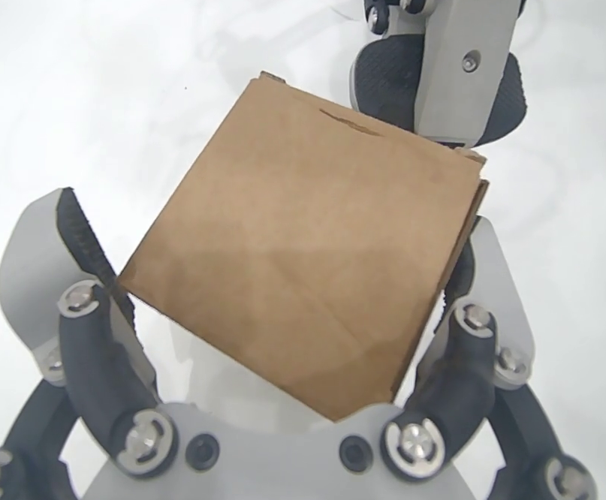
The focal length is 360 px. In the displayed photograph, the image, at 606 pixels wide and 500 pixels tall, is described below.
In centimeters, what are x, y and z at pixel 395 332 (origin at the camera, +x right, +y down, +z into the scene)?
(2.3, 2.0, 9.4)

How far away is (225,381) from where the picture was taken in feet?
0.55

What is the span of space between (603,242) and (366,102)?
15.1 cm

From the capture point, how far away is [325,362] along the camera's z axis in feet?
0.30

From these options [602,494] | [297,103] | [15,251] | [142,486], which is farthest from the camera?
[602,494]

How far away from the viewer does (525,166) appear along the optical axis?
19.3 centimetres

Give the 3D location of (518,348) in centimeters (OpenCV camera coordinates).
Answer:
(5.0, 2.3, 8.8)

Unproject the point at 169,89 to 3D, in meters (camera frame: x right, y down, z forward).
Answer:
(-0.083, -0.099, 0.208)

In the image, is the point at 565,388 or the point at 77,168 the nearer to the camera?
the point at 565,388

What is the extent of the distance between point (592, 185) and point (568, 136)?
30mm

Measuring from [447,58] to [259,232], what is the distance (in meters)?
0.07

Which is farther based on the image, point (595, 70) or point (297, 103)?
point (595, 70)

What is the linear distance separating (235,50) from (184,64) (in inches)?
1.34

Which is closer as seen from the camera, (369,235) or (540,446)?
(540,446)

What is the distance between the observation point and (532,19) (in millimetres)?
217

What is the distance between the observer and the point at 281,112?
0.362ft

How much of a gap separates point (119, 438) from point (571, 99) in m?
0.26

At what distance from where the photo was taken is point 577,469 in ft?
0.23

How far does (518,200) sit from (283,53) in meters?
0.16

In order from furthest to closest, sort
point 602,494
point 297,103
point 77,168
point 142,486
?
point 77,168, point 602,494, point 297,103, point 142,486

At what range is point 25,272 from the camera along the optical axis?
7.5 cm

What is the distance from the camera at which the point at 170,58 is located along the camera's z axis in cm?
21.4

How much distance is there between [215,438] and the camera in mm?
62
